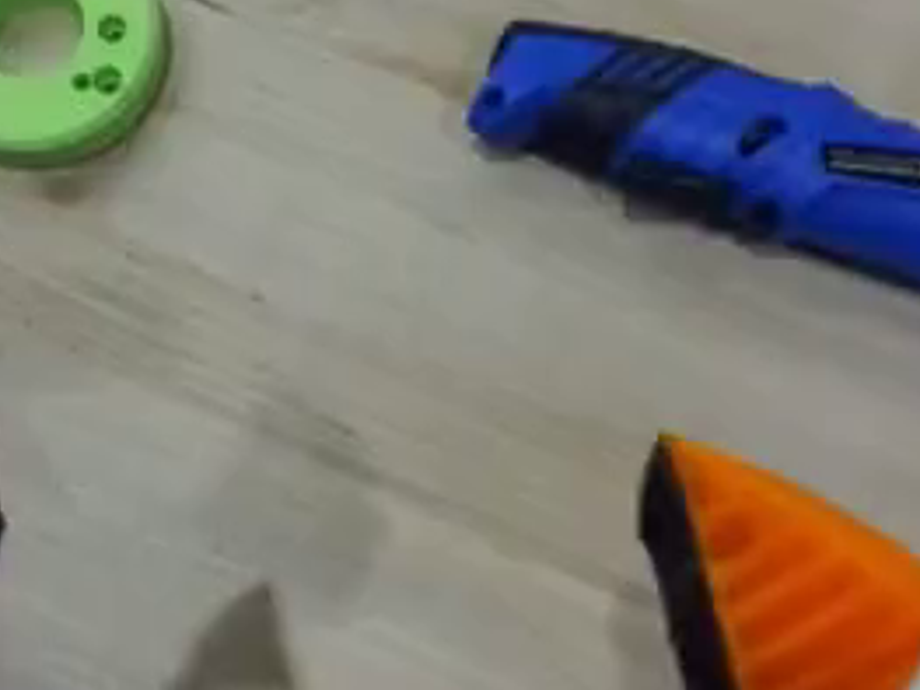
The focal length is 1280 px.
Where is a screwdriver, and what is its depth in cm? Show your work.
Pixel: (732, 145)
Opposite edges: (812, 250), (855, 102)
Size in the image = √((855 - 812)² + (250 - 102)²) = 154 px
Physical size ≈ 4.8 cm
Distance from the camera = focal length · physical size / size in the image = 1280 · 4.8 / 154 = 39.9 cm
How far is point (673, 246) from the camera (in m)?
0.433
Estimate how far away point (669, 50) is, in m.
0.416
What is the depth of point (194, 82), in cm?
45.1
